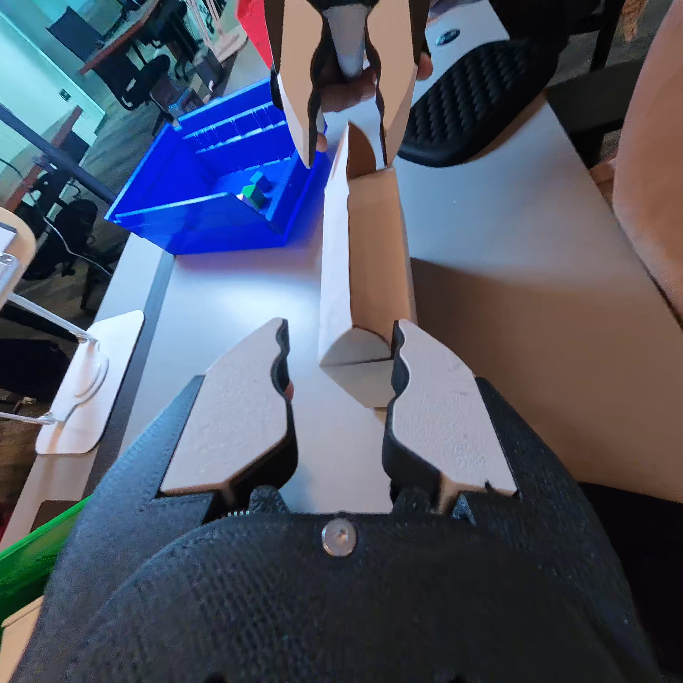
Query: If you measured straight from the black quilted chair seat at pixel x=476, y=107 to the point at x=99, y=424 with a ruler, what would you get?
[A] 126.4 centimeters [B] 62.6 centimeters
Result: B
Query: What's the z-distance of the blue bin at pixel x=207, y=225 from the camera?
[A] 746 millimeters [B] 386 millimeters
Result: B
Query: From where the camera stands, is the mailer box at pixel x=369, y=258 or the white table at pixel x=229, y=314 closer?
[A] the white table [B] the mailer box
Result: B
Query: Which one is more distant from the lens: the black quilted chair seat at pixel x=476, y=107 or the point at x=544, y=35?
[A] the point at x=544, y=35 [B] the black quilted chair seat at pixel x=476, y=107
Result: A
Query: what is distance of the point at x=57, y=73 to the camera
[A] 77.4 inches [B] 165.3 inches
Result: B
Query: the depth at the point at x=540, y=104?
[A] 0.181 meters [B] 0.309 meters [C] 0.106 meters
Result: B
